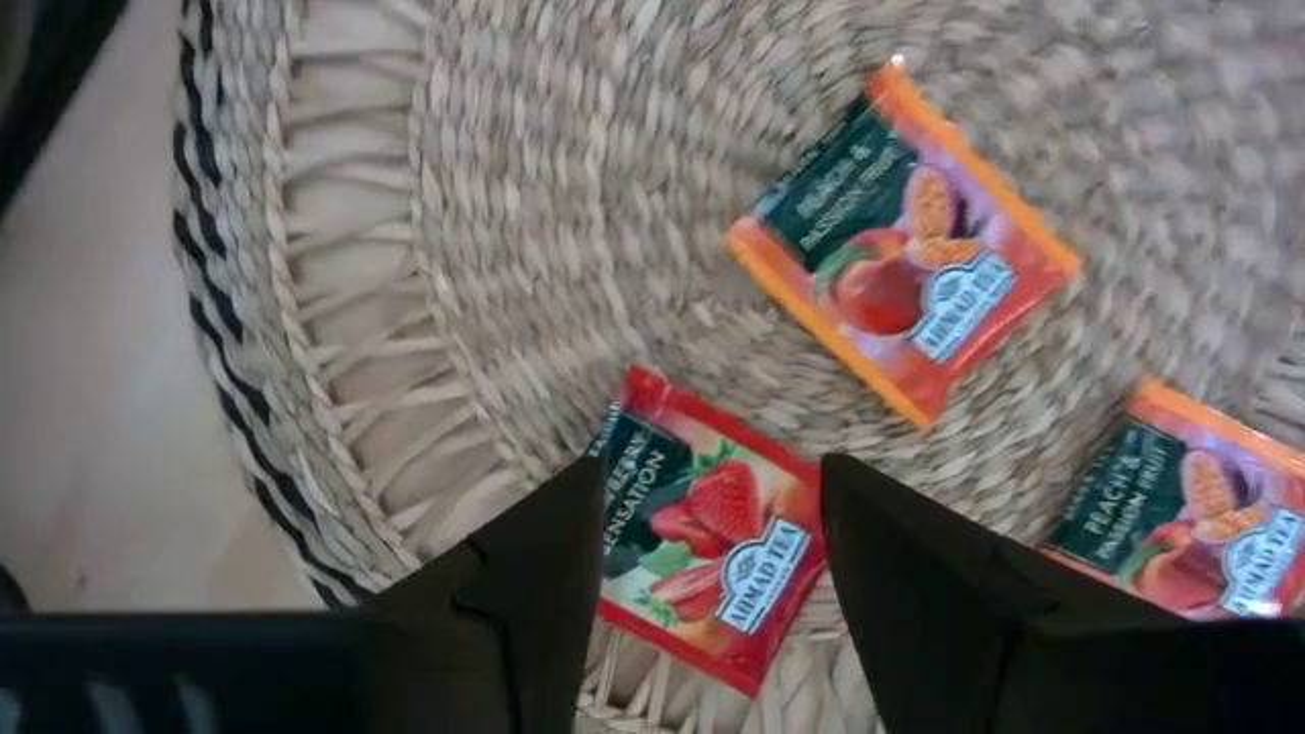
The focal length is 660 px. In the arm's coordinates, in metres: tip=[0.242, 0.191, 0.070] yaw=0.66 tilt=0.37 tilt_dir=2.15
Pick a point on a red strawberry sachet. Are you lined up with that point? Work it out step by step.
Red strawberry sachet: at (714, 543)
Spot straight below the gripper: (689, 450)
Offset right in the picture ≈ 0.007 m
Offset up in the picture ≈ -0.024 m
Picture right, in the arm's axes = (cos(yaw), sin(yaw)) = (cos(0.66), sin(0.66)) = (0.790, 0.613)
Picture up, in the arm's axes = (-sin(yaw), cos(yaw)) = (-0.613, 0.790)
Move = offset right × picture right + offset up × picture up = 0.007 × (0.790, 0.613) + (-0.024) × (-0.613, 0.790) = (0.020, -0.015) m
Goal = tip + move = (0.242, 0.191) + (0.020, -0.015) = (0.262, 0.176) m
Distance to move = √(0.020² + (-0.015)²) = 0.025 m
Lined up (within 0.02 m)? 0.025 ≥ 0.02, so no
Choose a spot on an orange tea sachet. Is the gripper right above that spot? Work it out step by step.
Orange tea sachet: at (890, 241)
Spot straight below the gripper: (689, 450)
Offset right in the picture ≈ 0.051 m
Offset up in the picture ≈ 0.054 m
Picture right, in the arm's axes = (cos(yaw), sin(yaw)) = (cos(0.66), sin(0.66)) = (0.790, 0.613)
Picture up, in the arm's axes = (-sin(yaw), cos(yaw)) = (-0.613, 0.790)
Move = offset right × picture right + offset up × picture up = 0.051 × (0.790, 0.613) + 0.054 × (-0.613, 0.790) = (0.007, 0.074) m
Goal = tip + move = (0.242, 0.191) + (0.007, 0.074) = (0.249, 0.265) m
Distance to move = √(0.007² + 0.074²) = 0.074 m
Lined up (within 0.02 m)? 0.074 ≥ 0.02, so no
